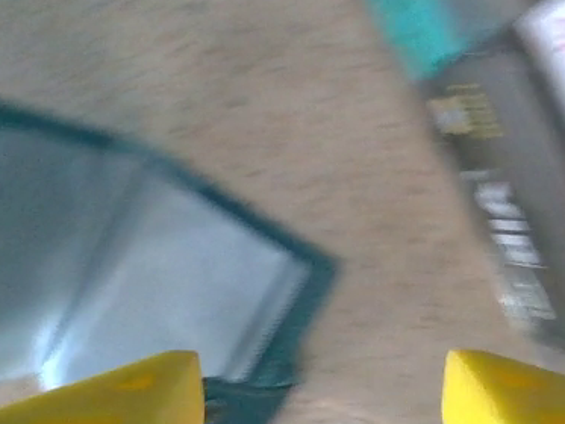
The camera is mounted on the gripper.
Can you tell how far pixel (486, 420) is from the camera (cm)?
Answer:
7.5
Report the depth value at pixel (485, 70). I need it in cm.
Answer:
13.8
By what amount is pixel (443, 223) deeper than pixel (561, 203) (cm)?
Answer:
6.2
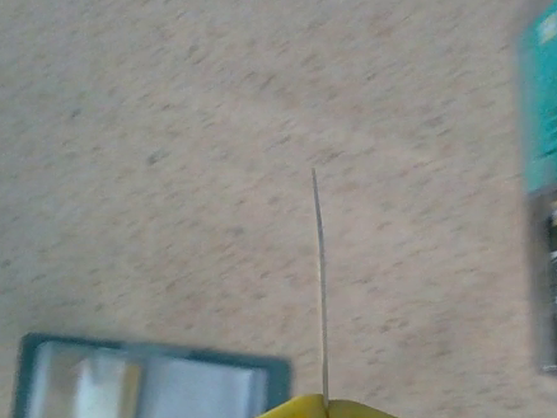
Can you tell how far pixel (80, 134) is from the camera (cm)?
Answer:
32.8
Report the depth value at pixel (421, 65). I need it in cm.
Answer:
27.3
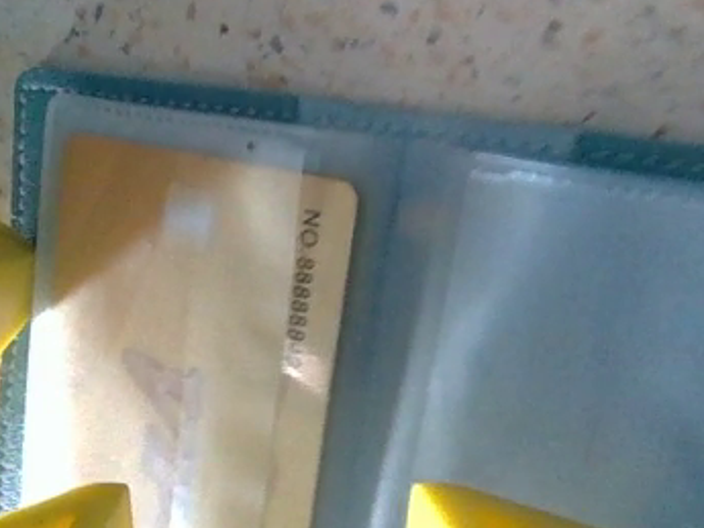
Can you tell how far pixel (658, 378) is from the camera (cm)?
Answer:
11.7
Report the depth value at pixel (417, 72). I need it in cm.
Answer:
12.3
